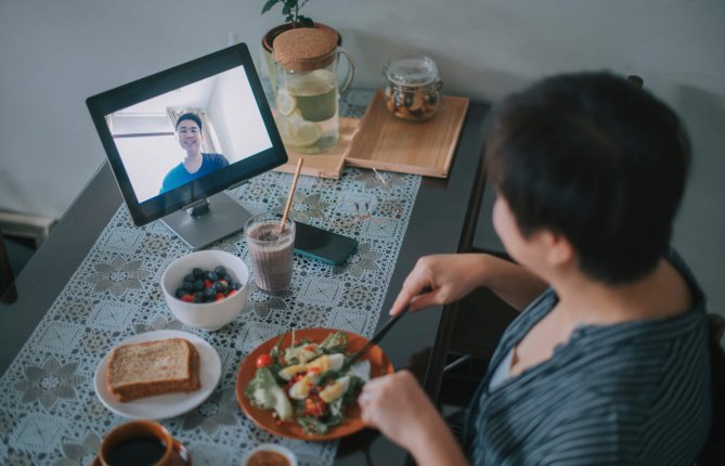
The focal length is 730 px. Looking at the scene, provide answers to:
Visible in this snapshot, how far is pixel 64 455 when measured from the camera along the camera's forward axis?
3.44ft

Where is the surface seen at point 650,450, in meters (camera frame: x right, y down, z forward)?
(0.37, 0.28, 0.94)

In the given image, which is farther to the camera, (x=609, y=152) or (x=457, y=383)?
(x=457, y=383)

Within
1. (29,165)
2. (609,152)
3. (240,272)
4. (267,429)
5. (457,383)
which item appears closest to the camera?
(609,152)

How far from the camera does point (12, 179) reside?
7.73 ft

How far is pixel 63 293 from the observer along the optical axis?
133 cm

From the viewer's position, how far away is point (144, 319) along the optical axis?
1.28 m

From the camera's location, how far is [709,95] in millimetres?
1733

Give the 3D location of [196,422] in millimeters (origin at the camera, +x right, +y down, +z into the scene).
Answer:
(-249, 284, 1099)

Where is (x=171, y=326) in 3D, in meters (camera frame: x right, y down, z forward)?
(-0.33, 0.16, 1.26)

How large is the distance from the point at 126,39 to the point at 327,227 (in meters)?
0.92

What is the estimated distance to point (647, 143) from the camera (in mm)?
826

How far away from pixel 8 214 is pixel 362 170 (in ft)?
4.71

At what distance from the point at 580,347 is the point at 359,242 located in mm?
574

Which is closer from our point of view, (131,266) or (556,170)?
(556,170)

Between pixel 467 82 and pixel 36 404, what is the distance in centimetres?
123

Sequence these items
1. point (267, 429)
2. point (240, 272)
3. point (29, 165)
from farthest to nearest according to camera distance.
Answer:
point (29, 165)
point (240, 272)
point (267, 429)

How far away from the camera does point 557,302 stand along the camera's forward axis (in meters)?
1.12

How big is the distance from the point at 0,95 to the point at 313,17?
102cm

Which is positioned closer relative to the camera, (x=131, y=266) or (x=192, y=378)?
(x=192, y=378)

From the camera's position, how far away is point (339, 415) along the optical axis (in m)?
1.07

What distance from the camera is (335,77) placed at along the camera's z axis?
63.6 inches

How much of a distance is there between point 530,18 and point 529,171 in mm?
994
